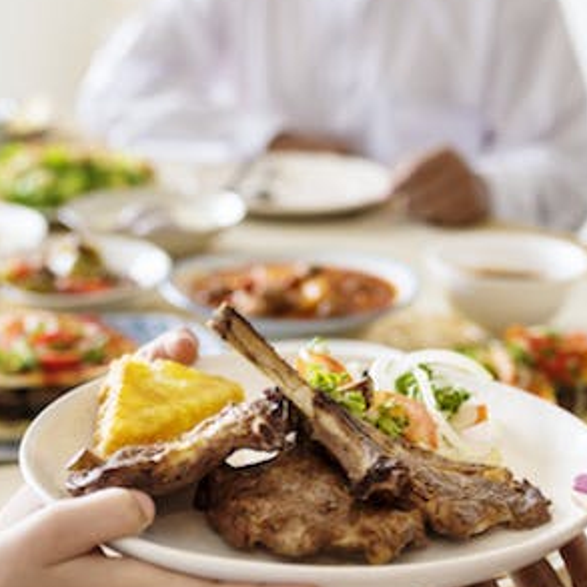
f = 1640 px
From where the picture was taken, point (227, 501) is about 26.8 inches away.
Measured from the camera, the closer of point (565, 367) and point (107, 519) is point (107, 519).
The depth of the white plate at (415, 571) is 25.5 inches.
